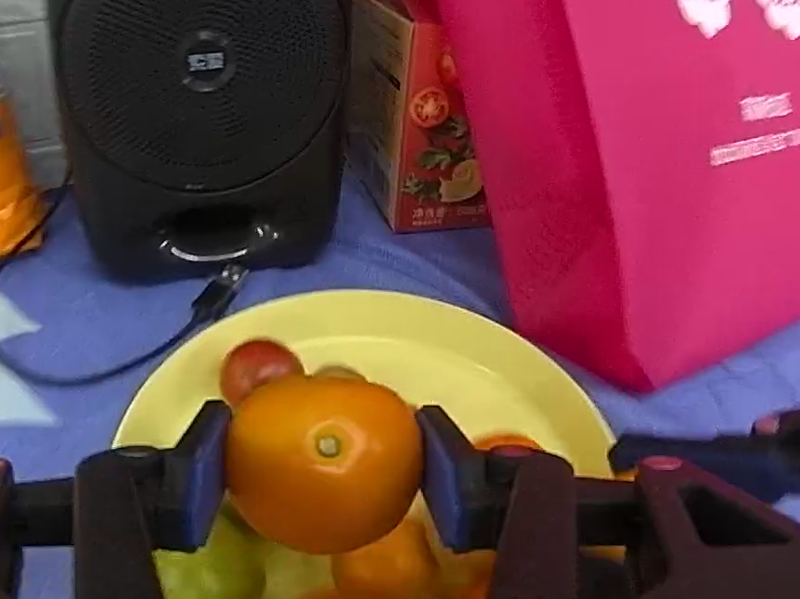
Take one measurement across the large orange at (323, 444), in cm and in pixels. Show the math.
Actual span ~ 3.6 cm
Opposite edges: (323, 376), (323, 554)
Span in the image = 554 - 376 = 178 px
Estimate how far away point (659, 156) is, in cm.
25.0
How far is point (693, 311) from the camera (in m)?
0.27
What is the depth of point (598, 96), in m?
0.23
